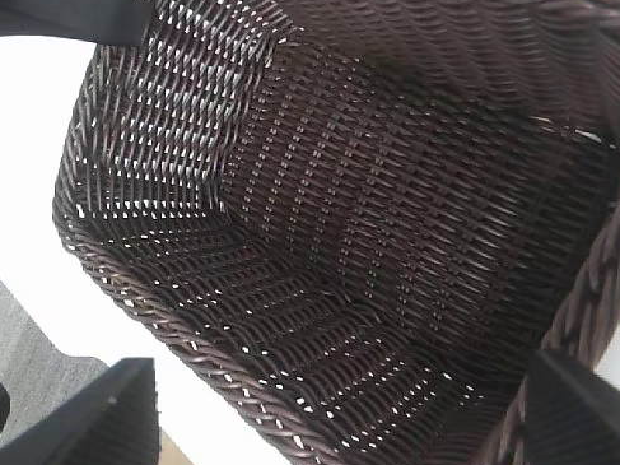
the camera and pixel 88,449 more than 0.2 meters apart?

no

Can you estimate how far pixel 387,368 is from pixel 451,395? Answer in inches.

about 1.2 inches

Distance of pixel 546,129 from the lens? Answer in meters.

about 0.292 meters

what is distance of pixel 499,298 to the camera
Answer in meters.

about 0.292 meters

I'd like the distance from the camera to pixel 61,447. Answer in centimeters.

about 8.8 centimeters

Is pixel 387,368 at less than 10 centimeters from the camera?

no

